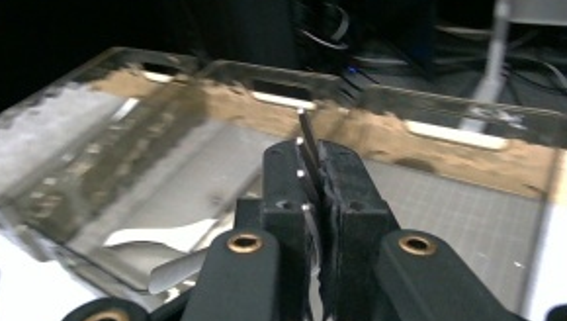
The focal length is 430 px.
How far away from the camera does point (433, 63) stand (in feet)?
5.079

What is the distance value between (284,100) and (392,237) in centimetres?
38.9

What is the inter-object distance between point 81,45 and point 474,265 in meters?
0.885

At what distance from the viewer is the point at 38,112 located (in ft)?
1.613

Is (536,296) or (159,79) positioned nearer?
(536,296)

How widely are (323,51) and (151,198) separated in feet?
4.591

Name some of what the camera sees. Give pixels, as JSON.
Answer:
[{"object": "slim metal utensil", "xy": [305, 137]}]

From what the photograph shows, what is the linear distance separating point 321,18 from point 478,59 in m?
0.638

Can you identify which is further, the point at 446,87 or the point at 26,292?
the point at 446,87

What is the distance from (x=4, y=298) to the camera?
1.177 feet

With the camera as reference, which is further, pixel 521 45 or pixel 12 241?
pixel 521 45

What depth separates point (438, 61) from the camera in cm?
172.3

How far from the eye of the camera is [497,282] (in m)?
0.299

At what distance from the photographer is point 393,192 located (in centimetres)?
38.1

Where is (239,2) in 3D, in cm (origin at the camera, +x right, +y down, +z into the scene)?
(-14.6, -52.0, 137.7)

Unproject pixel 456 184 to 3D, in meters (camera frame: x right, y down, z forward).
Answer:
(0.149, 0.021, 0.375)

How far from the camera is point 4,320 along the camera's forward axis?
342 mm

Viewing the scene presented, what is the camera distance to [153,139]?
0.456 meters
